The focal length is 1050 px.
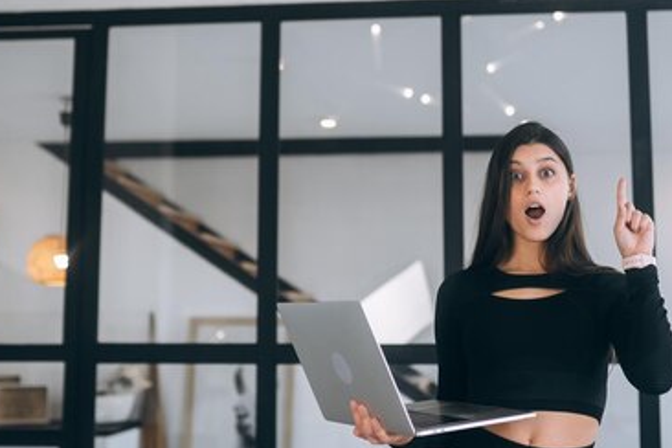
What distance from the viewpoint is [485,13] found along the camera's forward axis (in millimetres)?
3235

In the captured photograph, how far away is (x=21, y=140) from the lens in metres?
3.50

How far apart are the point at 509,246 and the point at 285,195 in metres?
1.25

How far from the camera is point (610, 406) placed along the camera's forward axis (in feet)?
10.1

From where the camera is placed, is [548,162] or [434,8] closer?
[548,162]

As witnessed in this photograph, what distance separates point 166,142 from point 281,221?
1.51 feet

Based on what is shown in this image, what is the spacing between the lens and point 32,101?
138 inches

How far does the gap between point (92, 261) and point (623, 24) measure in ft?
5.96

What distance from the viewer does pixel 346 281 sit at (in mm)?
3271

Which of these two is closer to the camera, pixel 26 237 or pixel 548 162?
pixel 548 162

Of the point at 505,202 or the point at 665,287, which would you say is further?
the point at 665,287

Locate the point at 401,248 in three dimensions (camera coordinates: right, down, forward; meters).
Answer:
(0.20, 0.08, 3.25)

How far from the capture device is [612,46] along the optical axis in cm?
317

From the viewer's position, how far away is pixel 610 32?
317cm

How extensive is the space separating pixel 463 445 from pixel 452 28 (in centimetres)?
155

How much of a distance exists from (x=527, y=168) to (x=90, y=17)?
6.20 feet

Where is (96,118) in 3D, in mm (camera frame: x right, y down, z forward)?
(-763, -340, 3433)

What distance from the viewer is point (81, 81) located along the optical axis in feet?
11.4

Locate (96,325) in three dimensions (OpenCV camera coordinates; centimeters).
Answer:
(-74, 32, 339)

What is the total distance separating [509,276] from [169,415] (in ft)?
5.07

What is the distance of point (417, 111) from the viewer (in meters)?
3.25
